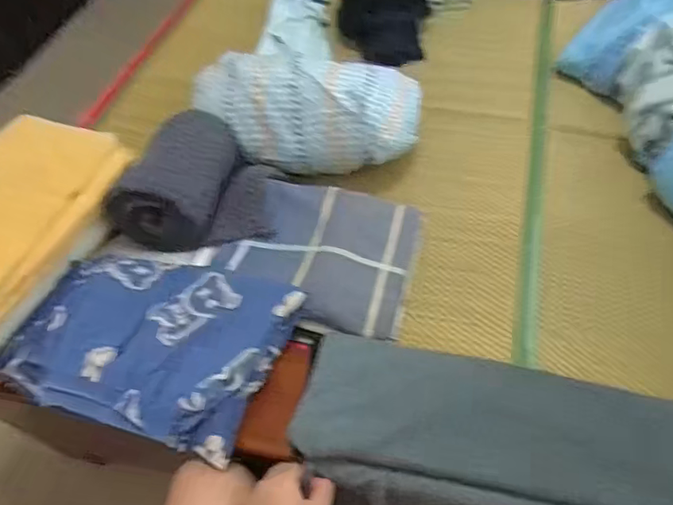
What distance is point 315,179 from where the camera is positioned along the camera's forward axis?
0.807 meters

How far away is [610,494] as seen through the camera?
1.648ft

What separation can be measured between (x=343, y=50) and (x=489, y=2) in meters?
0.312

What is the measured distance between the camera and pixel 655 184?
70.9 centimetres

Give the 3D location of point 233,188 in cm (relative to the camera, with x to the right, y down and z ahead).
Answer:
(-14.2, -9.1, 76.3)

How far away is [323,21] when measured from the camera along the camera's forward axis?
1051 millimetres

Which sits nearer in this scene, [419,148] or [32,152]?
[32,152]

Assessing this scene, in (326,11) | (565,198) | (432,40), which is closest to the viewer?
(565,198)

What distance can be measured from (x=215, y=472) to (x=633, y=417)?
0.425 meters

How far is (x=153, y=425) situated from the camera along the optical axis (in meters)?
0.553

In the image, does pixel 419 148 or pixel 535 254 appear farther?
pixel 419 148

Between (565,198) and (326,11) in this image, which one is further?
(326,11)

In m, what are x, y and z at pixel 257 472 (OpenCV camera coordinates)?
(-0.076, 0.216, 0.537)

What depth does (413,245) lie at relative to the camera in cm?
68.9

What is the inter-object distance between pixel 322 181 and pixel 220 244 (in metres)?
0.181

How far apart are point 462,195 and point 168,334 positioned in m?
0.444

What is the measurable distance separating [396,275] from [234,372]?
8.84 inches

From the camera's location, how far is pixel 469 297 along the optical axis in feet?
2.199

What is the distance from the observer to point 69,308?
0.637 m

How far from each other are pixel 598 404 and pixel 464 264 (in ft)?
0.789

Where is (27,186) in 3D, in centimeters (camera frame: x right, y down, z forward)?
(-35.1, -7.6, 64.9)

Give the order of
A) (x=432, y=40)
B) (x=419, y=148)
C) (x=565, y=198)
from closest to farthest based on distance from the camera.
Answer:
(x=565, y=198) → (x=419, y=148) → (x=432, y=40)

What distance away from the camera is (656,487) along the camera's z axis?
486 mm
